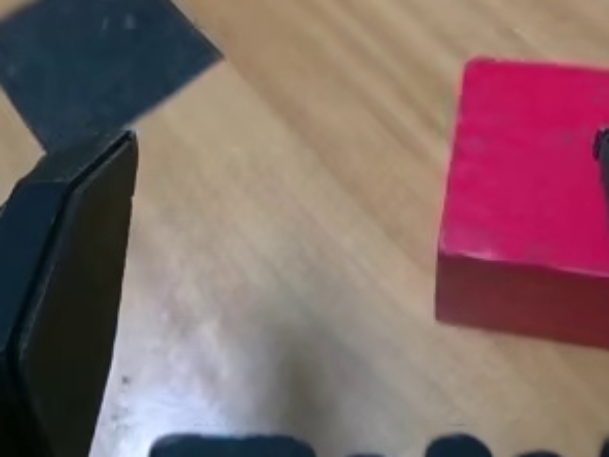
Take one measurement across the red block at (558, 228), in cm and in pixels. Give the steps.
Real span: about 4.9 cm
Edges: (543, 336), (583, 68)
Span in pixels = sqrt((583 - 543)^2 + (336 - 68)^2) = 271 px
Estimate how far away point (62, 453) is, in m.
0.087
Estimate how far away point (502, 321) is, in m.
0.151
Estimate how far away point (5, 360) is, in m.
0.076
